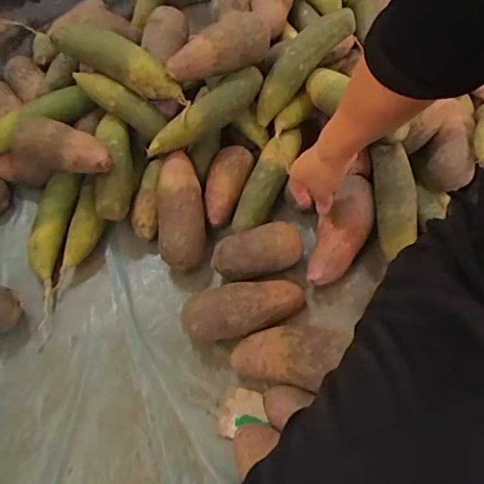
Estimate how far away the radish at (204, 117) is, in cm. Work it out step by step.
Opposite edges: (148, 157), (262, 75)
Actual span: about 21.6 cm
Span in the image = sqrt((262 - 148)^2 + (157 - 75)^2) = 140 px
Focal length: about 470 px
Distance from the camera = focal length * actual span / span in the image = 470 * 21.6 / 140 = 72.5 cm
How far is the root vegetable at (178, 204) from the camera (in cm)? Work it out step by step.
Opposite edges: (179, 150), (182, 271)
Actual span: about 18.1 cm
Span in the image = sqrt((182 - 179)^2 + (271 - 150)^2) = 121 px
Distance from the camera = focal length * actual span / span in the image = 470 * 18.1 / 121 = 70.3 cm
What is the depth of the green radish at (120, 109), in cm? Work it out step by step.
Opposite edges: (74, 72), (158, 132)
Actual span: about 16.8 cm
Span in the image = sqrt((158 - 74)^2 + (132 - 72)^2) = 103 px
Distance from the camera = focal length * actual span / span in the image = 470 * 16.8 / 103 = 76.7 cm
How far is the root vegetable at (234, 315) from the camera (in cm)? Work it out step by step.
Opposite edges: (181, 322), (303, 292)
Actual span: about 17.3 cm
Span in the image = sqrt((303 - 181)^2 + (322 - 292)^2) = 126 px
Distance from the camera = focal length * actual span / span in the image = 470 * 17.3 / 126 = 64.5 cm
